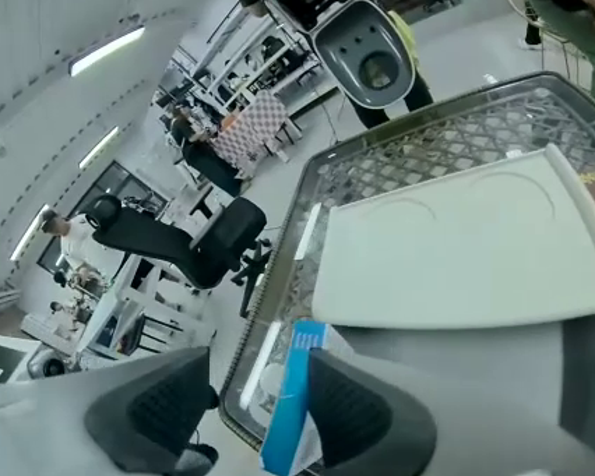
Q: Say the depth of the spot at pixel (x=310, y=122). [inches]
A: roughly 113.7 inches
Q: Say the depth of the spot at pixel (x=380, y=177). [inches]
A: roughly 14.8 inches
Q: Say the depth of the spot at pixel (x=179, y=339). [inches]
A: roughly 64.1 inches
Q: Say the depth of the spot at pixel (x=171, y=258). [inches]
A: roughly 35.1 inches
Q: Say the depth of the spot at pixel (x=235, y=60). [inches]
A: roughly 105.0 inches
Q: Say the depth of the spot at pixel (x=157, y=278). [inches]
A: roughly 53.9 inches
